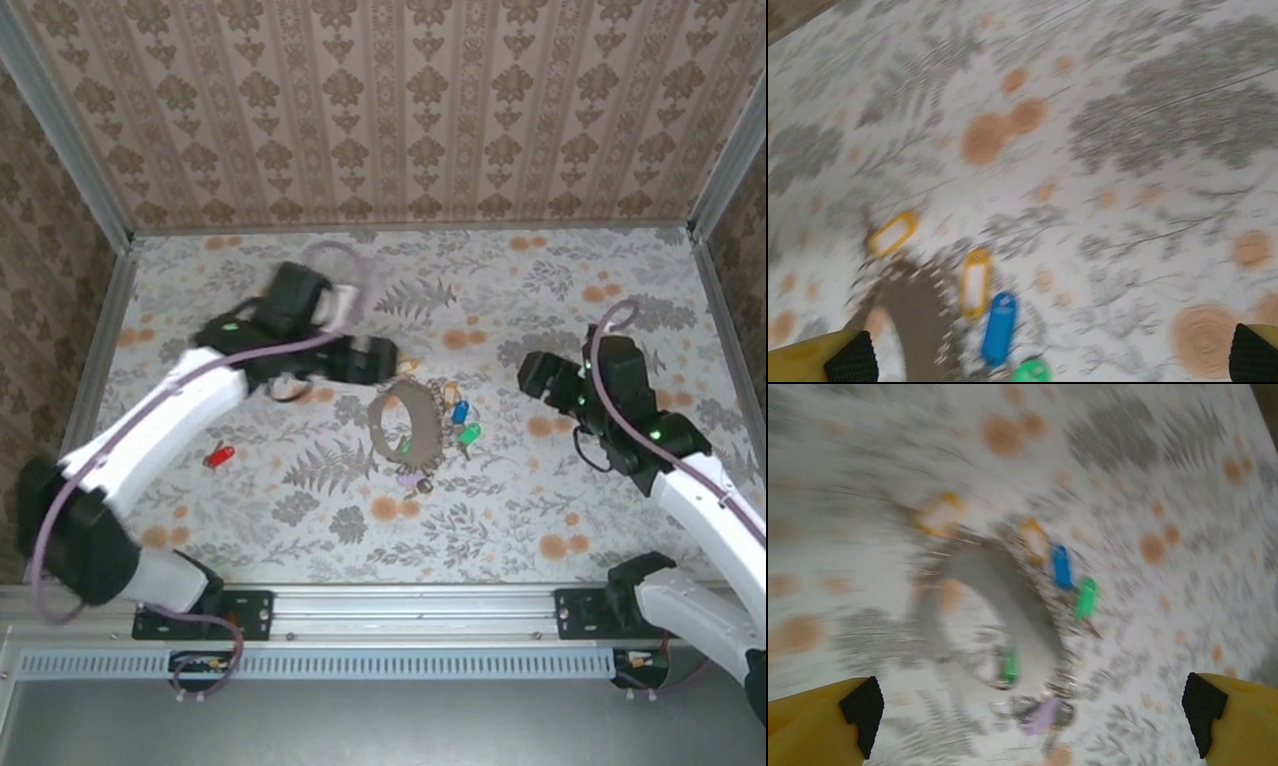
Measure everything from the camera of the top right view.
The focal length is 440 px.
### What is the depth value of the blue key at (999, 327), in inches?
Around 11.4 inches.

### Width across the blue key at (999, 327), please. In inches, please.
Something like 0.8 inches.

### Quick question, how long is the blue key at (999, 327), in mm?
I'd guess 49 millimeters.

